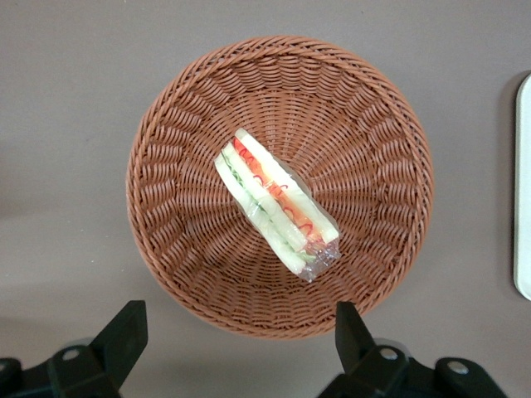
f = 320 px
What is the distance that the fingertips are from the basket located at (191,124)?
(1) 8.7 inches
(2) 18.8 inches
(1)
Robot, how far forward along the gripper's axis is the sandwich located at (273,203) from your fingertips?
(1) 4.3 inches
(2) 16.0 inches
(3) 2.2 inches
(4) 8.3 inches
(1)
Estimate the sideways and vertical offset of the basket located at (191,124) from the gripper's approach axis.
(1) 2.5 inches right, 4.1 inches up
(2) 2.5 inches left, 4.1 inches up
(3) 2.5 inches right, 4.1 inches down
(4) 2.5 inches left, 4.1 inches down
(2)
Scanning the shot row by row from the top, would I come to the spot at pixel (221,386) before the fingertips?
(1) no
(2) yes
(1)
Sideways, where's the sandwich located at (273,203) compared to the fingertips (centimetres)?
1.7 centimetres right
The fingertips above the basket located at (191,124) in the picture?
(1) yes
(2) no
(2)
